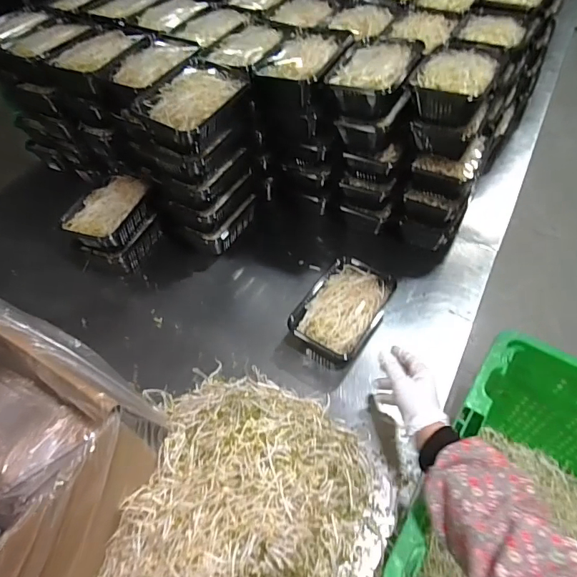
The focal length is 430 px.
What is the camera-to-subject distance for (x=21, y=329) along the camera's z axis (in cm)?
60.8

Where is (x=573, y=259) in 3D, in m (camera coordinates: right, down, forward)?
(1.135, -0.114, 1.637)

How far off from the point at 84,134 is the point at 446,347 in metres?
0.84

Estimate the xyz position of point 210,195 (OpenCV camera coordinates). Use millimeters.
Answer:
(-139, -168, 776)

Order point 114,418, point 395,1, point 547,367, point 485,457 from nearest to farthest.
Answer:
point 485,457, point 114,418, point 547,367, point 395,1

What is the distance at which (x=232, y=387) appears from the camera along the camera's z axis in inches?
26.69

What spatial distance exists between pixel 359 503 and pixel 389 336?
0.888ft

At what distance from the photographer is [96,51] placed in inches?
31.85

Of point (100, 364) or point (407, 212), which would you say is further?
point (407, 212)

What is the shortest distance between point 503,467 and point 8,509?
505mm

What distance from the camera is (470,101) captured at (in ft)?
2.01

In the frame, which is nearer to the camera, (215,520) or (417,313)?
(215,520)

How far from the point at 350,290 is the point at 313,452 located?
273 mm

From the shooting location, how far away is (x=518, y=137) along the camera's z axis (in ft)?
3.42

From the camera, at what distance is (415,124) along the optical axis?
69.0 centimetres

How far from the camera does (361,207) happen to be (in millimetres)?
851

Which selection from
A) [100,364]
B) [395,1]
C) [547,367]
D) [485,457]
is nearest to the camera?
[485,457]

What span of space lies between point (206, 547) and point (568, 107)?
241.6 cm

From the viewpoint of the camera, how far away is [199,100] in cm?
67.2

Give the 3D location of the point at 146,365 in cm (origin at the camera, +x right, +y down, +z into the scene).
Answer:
(-24.2, 13.0, 75.4)

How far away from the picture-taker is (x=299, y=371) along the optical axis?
2.345ft

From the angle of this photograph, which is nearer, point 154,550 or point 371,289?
point 154,550

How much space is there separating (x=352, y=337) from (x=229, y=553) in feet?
1.09
